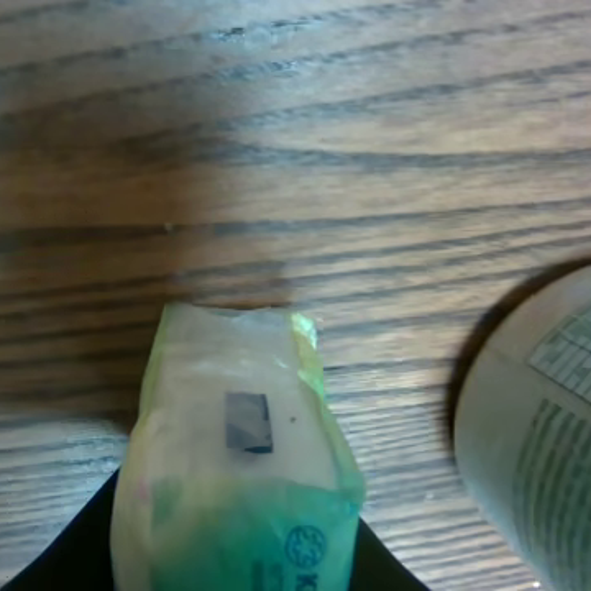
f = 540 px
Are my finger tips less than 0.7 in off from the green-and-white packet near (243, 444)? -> Nope
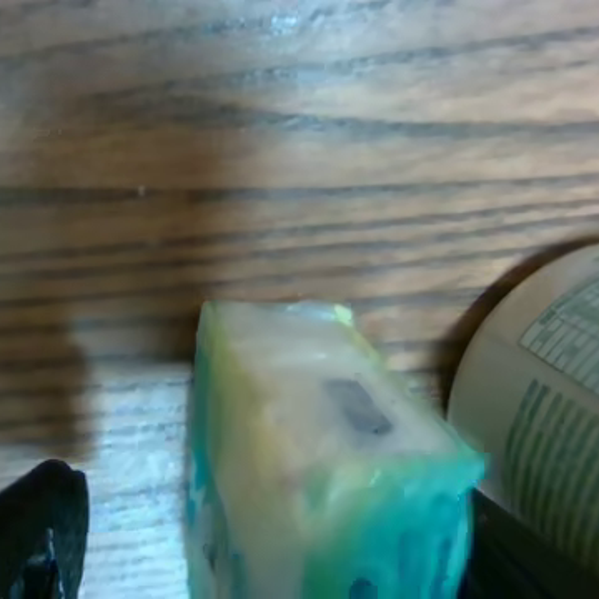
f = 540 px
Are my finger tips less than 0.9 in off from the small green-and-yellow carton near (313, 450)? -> Nope
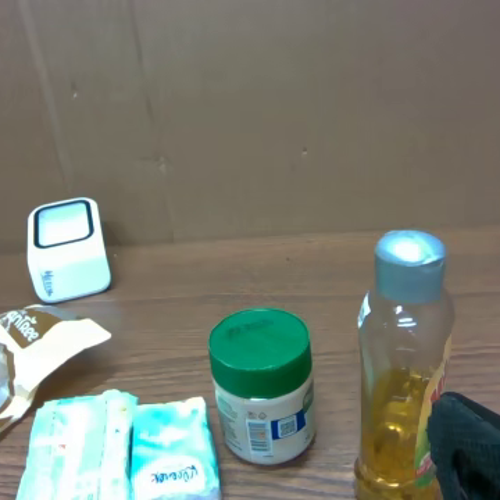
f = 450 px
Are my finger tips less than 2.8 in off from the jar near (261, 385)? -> Nope
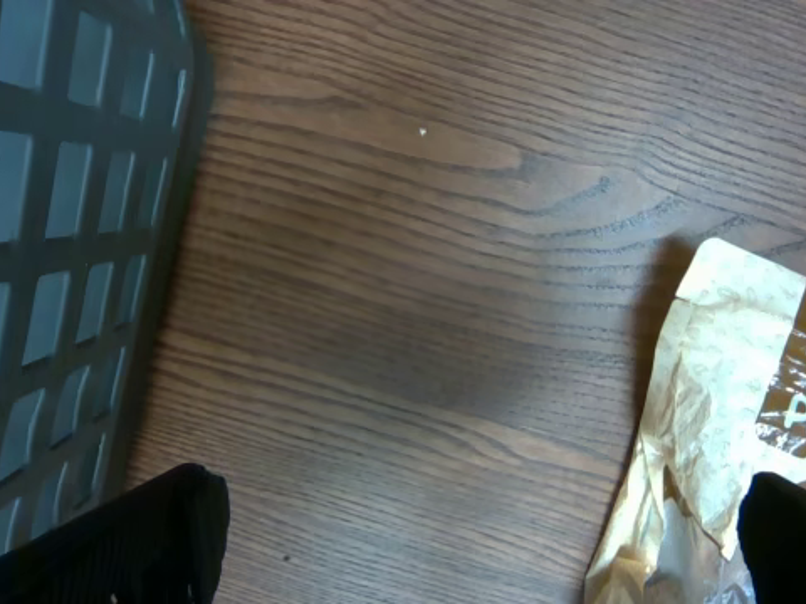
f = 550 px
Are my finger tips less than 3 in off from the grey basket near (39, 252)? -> Nope
